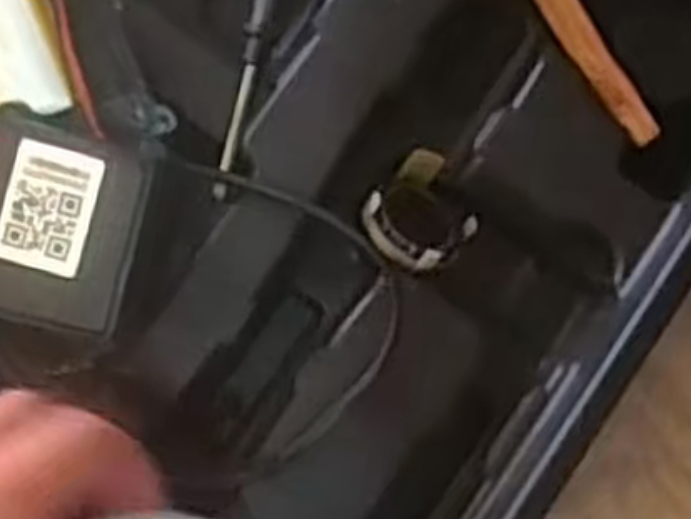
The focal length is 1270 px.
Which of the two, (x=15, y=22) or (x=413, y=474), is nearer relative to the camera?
(x=15, y=22)

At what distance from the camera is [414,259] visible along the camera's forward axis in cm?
40.7

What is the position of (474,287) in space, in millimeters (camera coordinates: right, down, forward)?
(44, 10, 429)

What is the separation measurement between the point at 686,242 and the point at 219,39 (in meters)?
0.169

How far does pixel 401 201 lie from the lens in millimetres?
428

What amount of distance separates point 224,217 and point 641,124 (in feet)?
0.457

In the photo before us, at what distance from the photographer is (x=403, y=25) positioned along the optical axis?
408 millimetres

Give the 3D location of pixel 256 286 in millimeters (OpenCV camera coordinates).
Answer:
(-28, 8, 403)

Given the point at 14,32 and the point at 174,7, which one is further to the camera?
the point at 174,7

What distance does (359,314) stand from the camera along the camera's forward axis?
40.6cm

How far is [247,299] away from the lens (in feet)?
1.319

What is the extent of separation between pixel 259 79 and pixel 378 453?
125mm

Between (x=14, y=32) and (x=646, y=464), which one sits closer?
(x=14, y=32)

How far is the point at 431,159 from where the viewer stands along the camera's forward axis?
0.423 meters

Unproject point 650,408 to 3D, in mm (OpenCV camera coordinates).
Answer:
(106, 52, 440)

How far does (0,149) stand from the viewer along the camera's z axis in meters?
0.374

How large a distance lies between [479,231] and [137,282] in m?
0.114

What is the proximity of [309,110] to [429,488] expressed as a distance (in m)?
0.131

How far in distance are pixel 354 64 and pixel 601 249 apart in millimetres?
101

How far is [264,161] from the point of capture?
0.406 metres

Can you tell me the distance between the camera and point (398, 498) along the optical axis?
16.95 inches
